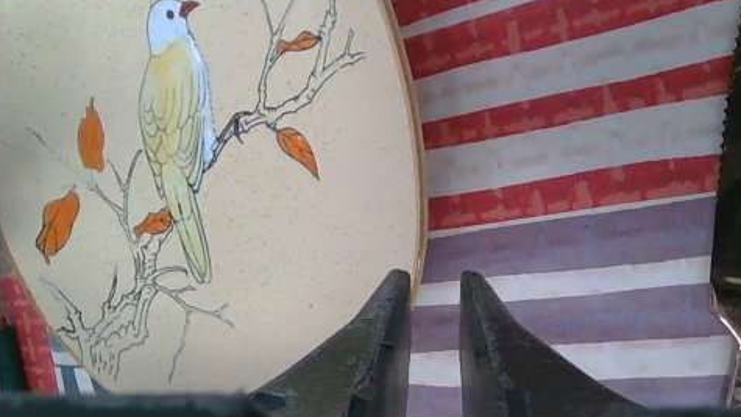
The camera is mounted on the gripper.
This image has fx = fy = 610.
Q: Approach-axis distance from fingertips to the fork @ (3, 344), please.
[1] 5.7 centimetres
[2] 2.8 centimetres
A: [1] 5.7 centimetres
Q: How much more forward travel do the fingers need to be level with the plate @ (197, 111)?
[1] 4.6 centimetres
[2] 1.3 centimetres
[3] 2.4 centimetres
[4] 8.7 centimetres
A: [4] 8.7 centimetres
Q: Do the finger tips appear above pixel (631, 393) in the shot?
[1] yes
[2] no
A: [1] yes
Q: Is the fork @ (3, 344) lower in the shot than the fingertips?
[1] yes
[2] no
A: [1] yes
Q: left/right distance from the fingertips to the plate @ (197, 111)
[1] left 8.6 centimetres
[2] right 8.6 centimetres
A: [1] left 8.6 centimetres
